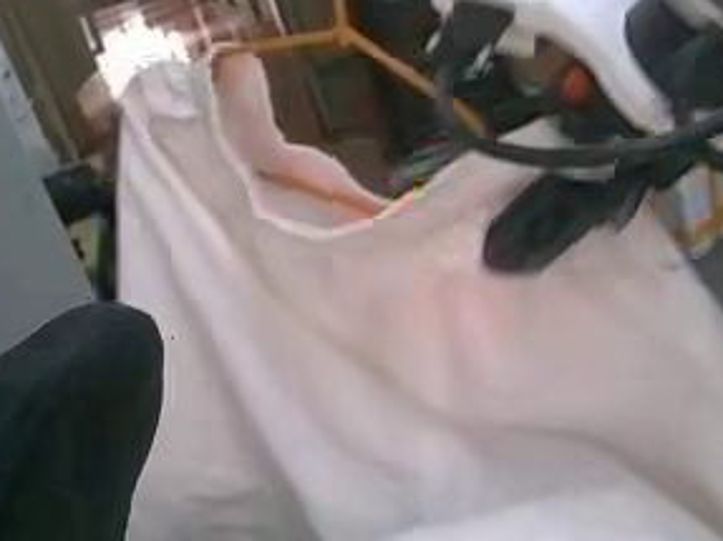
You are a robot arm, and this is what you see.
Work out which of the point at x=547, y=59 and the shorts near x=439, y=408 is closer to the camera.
point at x=547, y=59
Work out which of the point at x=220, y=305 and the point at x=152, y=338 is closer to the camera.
point at x=152, y=338
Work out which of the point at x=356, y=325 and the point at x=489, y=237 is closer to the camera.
point at x=489, y=237
